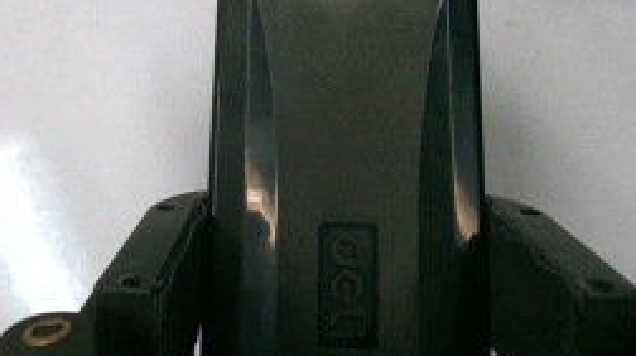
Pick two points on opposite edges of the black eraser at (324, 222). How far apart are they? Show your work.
Physical size ≈ 4.0 cm
Endpoints: (215, 222), (480, 222)
Apparent size = 480 − 215 = 265 px
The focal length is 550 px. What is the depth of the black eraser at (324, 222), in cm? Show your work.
Distance = focal length × physical size / apparent size = 550 × 4.0 / 265 = 8.3 cm
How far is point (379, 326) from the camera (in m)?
0.08
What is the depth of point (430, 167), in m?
0.08
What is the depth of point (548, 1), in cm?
17.2
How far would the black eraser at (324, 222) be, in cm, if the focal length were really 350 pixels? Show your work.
Distance = focal length × physical size / apparent size = 350 × 4.0 / 265 = 5.3 cm
